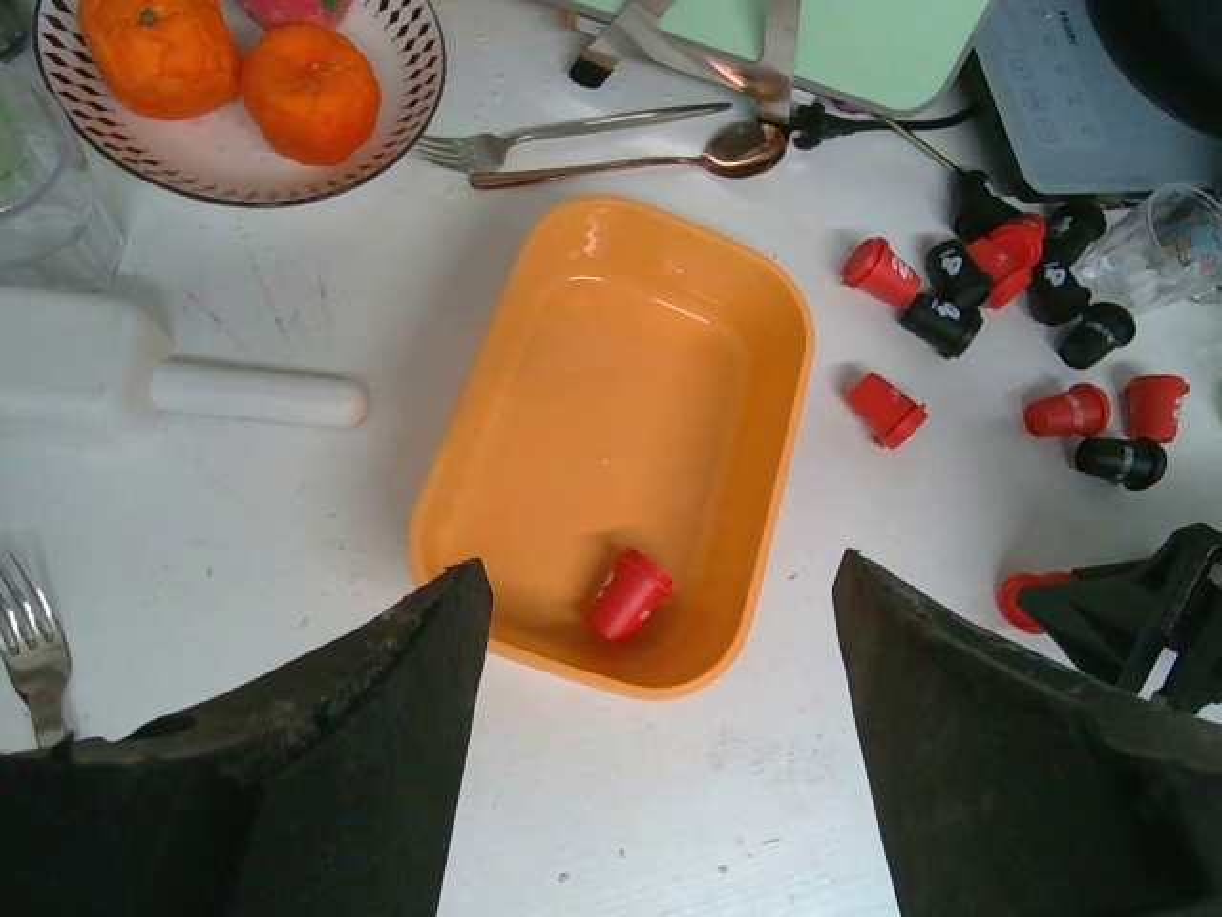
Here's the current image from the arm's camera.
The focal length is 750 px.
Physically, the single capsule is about 0.046 m in length.
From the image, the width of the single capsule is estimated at 0.029 m.
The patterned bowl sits 0.441 m from the camera.
